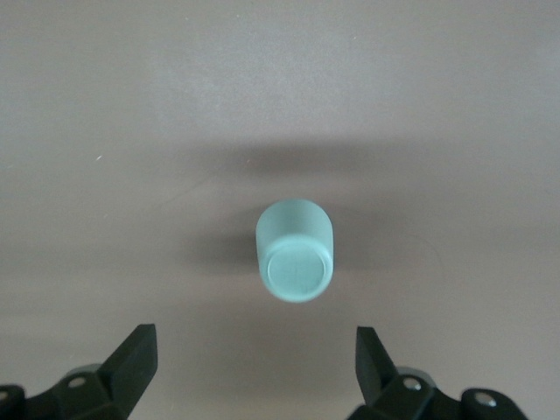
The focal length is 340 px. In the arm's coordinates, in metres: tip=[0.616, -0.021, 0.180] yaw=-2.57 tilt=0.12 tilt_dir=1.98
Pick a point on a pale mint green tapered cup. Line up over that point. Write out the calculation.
Pale mint green tapered cup: at (294, 227)
Spot straight below the gripper: (268, 261)
Gap right in the picture ≈ 0.019 m
Gap up in the picture ≈ 0.021 m
Picture right, in the arm's axes = (cos(yaw), sin(yaw)) = (cos(-2.57), sin(-2.57)) = (-0.841, -0.541)
Picture up, in the arm's axes = (-sin(yaw), cos(yaw)) = (0.541, -0.841)
Move = gap right × picture right + gap up × picture up = 0.019 × (-0.841, -0.541) + 0.021 × (0.541, -0.841) = (-0.005, -0.028) m
Target = tip + move = (0.616, -0.021) + (-0.005, -0.028) = (0.611, -0.049) m
Length of the move = √((-0.005)² + (-0.028)²) = 0.028 m
Already lined up (within 0.02 m)? 0.028 ≥ 0.02, so no
